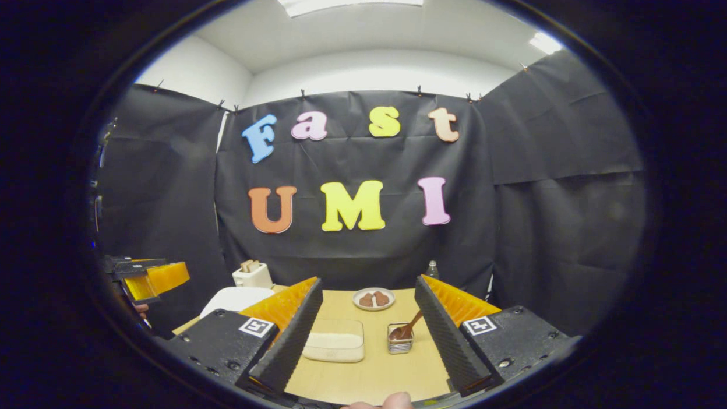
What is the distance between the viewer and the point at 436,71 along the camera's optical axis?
4.012 feet

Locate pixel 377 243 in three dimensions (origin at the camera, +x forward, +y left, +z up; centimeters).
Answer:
(100.1, -7.4, -24.3)

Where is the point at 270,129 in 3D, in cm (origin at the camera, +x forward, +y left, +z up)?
(104.0, 61.8, 56.3)

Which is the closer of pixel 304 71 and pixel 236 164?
pixel 236 164

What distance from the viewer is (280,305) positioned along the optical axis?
0.09 meters

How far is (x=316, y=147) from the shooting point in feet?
3.50

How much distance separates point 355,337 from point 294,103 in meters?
1.51

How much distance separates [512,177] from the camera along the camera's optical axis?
0.85m

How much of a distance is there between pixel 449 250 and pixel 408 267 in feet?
0.88

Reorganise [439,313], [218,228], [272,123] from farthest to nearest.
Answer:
1. [272,123]
2. [218,228]
3. [439,313]

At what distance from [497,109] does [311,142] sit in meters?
1.30

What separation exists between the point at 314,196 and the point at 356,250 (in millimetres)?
420

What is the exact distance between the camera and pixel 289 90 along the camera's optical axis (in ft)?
3.83

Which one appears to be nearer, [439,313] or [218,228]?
[439,313]

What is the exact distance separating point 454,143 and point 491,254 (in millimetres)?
855

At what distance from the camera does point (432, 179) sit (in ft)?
3.39

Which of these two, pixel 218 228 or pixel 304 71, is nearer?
pixel 218 228

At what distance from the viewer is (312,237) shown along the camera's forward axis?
1.01 metres

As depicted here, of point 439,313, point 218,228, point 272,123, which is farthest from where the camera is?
point 272,123

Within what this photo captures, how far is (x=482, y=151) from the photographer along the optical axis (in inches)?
41.62

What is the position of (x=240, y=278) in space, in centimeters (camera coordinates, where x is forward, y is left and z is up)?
(67.1, 57.7, -38.9)

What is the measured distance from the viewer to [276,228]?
1007mm

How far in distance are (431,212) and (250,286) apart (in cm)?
104.4
